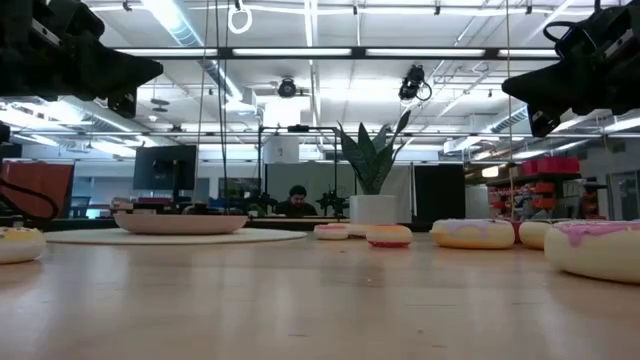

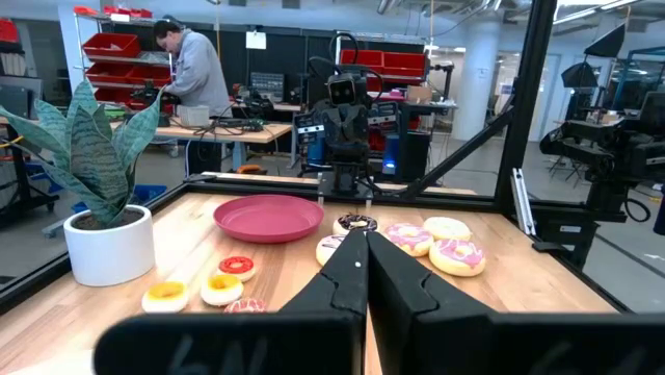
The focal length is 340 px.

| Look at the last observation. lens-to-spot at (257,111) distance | 241 cm |
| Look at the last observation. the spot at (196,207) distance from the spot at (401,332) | 68 cm |
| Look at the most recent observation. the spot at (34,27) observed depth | 406 cm |
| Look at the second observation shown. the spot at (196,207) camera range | 68 cm |
